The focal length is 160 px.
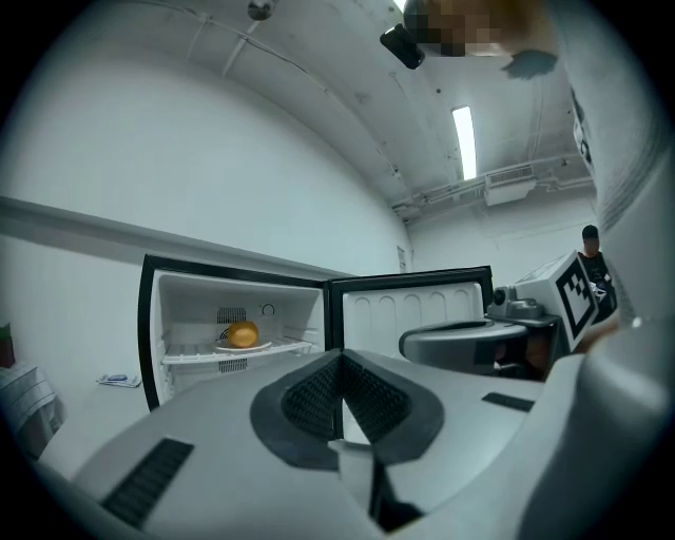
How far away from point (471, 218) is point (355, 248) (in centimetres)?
264.2

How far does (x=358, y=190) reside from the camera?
2.077 m

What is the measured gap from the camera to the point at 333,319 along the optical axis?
1.292 feet

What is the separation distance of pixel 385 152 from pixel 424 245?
2.048 meters

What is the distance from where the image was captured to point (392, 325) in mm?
360

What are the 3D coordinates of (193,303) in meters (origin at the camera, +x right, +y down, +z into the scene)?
(-0.405, 0.094, 0.348)

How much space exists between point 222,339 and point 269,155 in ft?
4.440

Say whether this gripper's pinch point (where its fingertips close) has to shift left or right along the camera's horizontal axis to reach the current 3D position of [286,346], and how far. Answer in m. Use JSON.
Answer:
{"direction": "left", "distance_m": 0.152}

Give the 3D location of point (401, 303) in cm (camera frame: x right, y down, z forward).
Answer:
(14.9, 8.1, 36.3)

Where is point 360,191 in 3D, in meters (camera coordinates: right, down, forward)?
(0.301, -1.117, 2.128)

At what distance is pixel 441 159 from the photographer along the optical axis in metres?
1.958

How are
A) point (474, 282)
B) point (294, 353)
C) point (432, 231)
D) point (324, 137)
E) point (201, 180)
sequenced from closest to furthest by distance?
1. point (474, 282)
2. point (294, 353)
3. point (201, 180)
4. point (324, 137)
5. point (432, 231)

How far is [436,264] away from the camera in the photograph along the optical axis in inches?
115.82

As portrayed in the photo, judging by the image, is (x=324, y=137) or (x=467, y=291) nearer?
(x=467, y=291)

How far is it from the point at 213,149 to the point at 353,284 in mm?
1256

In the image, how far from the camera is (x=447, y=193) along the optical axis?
2.494 meters

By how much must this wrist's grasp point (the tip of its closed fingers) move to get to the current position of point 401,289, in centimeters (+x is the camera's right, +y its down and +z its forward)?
(14.2, -0.5, 25.7)

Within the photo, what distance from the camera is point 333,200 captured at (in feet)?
5.324

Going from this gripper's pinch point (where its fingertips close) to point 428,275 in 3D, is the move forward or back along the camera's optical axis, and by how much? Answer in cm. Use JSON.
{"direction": "forward", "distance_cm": 23.3}

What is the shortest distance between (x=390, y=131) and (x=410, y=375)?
256.3 cm

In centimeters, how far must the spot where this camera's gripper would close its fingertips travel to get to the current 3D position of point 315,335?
34.8

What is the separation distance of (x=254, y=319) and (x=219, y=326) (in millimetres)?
114

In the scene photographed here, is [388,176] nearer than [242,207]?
No

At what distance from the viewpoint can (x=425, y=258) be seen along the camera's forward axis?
309.6 centimetres

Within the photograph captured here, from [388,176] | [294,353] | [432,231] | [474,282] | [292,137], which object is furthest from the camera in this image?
[432,231]

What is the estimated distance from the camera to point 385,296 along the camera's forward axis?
1.240 feet

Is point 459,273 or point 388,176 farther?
point 388,176
